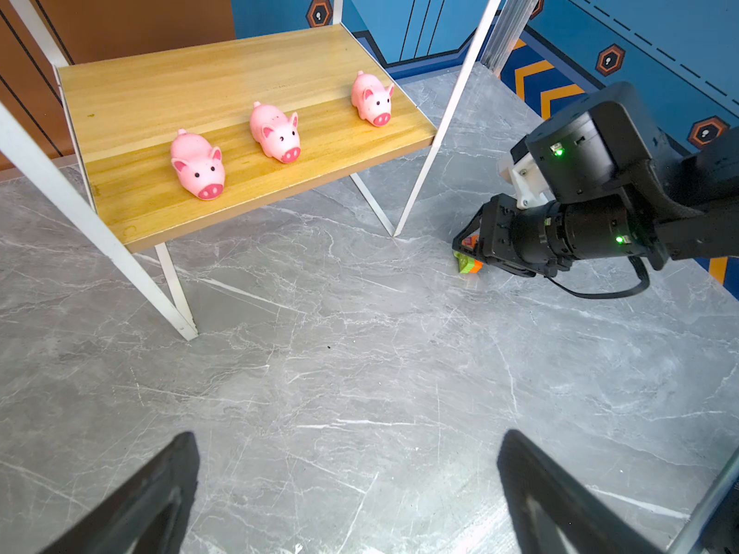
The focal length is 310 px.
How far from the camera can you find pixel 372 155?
274mm

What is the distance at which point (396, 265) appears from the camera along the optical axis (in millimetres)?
425

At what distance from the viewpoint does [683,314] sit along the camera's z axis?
48.7 centimetres

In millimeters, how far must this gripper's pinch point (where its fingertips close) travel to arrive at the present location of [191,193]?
199

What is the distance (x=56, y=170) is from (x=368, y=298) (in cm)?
30.3

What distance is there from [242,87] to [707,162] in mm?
370

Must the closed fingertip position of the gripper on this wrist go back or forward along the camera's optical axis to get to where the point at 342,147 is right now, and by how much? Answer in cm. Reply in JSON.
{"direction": "forward", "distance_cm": 17.7}

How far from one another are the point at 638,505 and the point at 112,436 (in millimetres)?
536

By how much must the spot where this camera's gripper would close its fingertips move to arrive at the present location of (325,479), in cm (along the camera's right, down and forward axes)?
(-3.7, 13.2, 20.5)

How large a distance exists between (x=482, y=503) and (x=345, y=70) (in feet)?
1.43

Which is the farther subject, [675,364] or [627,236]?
[675,364]

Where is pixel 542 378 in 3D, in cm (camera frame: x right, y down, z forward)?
(20.9, 11.5, 39.3)

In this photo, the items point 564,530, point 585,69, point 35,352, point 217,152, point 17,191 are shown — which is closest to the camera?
point 564,530

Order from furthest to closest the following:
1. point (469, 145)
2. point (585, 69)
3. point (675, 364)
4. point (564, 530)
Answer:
1. point (585, 69)
2. point (469, 145)
3. point (675, 364)
4. point (564, 530)

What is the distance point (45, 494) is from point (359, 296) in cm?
33.4

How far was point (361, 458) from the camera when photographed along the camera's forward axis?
31.4 centimetres

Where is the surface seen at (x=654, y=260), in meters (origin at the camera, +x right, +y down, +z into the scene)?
(0.230, -0.013, 0.266)

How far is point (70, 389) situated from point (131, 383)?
54 mm

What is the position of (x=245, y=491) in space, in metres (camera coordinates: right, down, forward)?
(-0.115, 0.184, 0.282)

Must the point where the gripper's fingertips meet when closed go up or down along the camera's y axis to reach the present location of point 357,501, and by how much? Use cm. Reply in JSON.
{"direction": "down", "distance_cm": 14.9}

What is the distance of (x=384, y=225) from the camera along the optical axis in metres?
0.45

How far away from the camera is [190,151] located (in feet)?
0.68

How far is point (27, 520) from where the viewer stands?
242 millimetres

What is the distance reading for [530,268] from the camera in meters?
0.35

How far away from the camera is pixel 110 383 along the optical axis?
0.29 m

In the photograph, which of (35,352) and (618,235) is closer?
(618,235)

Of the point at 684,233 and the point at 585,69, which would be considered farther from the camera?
the point at 585,69
